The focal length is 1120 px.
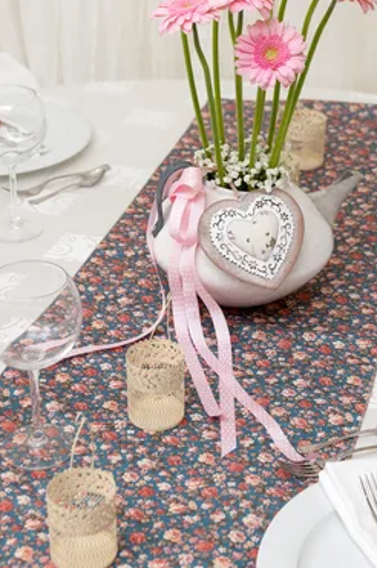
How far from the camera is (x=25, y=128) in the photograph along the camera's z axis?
164 centimetres

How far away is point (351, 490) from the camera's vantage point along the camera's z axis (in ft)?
3.52

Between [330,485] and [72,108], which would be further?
[72,108]

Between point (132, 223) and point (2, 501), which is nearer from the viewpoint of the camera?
point (2, 501)

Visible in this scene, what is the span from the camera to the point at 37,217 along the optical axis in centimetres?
168

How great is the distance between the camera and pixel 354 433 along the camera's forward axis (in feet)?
3.91

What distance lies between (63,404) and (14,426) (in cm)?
6

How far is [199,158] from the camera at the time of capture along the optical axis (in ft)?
4.76

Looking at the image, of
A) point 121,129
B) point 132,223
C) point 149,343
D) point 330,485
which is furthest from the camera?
point 121,129

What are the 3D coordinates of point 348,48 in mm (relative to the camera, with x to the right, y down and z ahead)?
(433, -637, 2999)

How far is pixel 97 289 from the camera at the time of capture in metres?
1.49

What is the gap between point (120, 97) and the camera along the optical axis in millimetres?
2103

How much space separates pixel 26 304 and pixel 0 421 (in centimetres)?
18

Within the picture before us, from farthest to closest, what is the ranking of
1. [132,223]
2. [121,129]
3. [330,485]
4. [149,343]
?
1. [121,129]
2. [132,223]
3. [149,343]
4. [330,485]

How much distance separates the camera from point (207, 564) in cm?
102

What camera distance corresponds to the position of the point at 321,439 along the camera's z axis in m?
1.19

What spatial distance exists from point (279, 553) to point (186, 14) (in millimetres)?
615

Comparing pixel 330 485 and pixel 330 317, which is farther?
pixel 330 317

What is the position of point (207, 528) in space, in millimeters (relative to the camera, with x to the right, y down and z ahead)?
(18, 229, 1069)

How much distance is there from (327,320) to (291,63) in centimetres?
33

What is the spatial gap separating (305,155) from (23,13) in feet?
5.34

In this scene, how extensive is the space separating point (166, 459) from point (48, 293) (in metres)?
0.21

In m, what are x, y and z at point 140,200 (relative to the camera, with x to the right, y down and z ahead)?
(-0.07, -0.13, 1.74)
